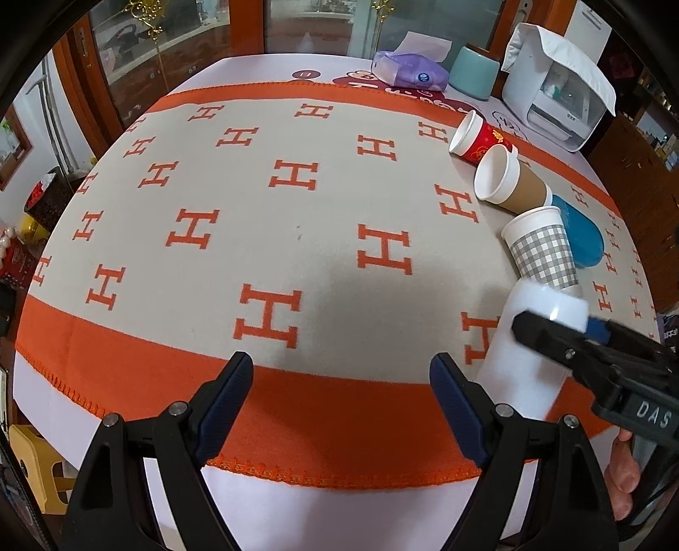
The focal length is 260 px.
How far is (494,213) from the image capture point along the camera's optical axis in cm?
25.2

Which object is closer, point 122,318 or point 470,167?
point 122,318

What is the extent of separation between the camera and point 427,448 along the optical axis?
0.149 meters

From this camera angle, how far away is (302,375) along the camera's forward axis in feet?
0.541

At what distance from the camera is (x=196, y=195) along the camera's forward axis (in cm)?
22.2

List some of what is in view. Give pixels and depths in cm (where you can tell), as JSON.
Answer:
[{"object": "purple tissue pack", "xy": [410, 74], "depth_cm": 35.6}, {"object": "brown paper cup", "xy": [509, 185], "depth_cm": 20.8}, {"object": "checked paper cup", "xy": [543, 254], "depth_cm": 17.2}, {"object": "white appliance", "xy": [560, 89]}, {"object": "teal cup", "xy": [473, 72]}, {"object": "blue cup", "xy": [582, 237]}]

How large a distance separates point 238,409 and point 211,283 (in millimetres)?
120

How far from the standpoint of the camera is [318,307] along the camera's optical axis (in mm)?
186

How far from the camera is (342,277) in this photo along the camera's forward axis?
7.79 inches

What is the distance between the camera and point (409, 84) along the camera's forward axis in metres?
0.372

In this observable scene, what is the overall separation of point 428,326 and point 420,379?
4.0cm

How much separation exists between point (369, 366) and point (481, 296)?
11.8 centimetres

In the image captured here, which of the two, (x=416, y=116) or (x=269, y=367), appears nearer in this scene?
(x=269, y=367)

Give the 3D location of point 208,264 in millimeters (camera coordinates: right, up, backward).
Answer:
(-105, 18, -192)

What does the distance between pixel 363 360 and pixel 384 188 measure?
167 millimetres

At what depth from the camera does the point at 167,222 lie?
20.6 centimetres

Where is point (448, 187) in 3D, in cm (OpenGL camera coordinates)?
(12.3, 11.3, -25.9)

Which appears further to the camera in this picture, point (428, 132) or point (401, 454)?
point (428, 132)
